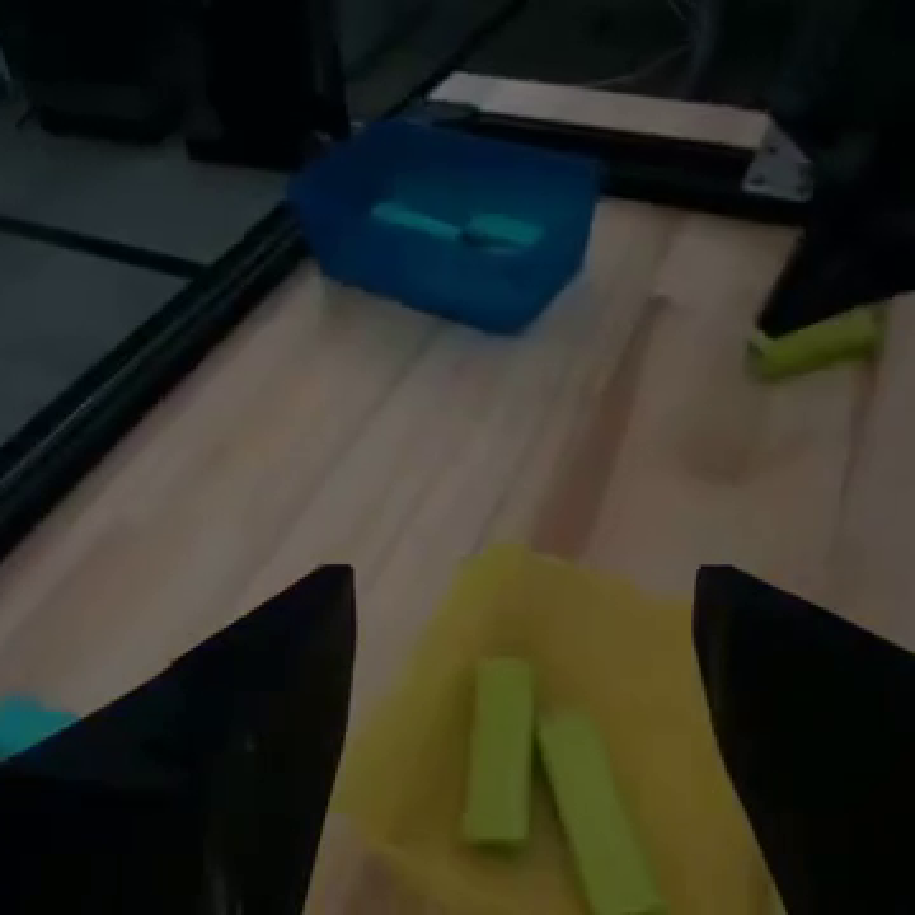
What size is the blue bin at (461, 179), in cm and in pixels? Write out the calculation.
True size ≈ 19.9 cm
Opposite edges: (291, 193), (582, 254)
Size in pixels = √((582 − 291)² + (254 − 193)²) = 297 px
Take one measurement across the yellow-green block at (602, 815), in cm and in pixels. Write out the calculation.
True size ≈ 2.4 cm
Opposite edges: (565, 829), (624, 807)
Size in pixels = √((624 − 565)² + (829 − 807)²) = 63 px
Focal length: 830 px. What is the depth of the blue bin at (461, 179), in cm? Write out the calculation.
Depth = focal length × true size / size in pixels = 830 × 19.9 / 297 = 55.6 cm
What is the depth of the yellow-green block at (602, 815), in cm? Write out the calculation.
Depth = focal length × true size / size in pixels = 830 × 2.4 / 63 = 31.6 cm
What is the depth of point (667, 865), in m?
0.304
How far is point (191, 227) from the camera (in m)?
2.288
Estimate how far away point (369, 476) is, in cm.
45.5
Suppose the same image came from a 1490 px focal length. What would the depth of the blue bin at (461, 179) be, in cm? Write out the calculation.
Depth = focal length × true size / size in pixels = 1490 × 19.9 / 297 = 99.8 cm
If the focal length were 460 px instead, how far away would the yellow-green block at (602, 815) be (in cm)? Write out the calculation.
Depth = focal length × true size / size in pixels = 460 × 2.4 / 63 = 17.5 cm
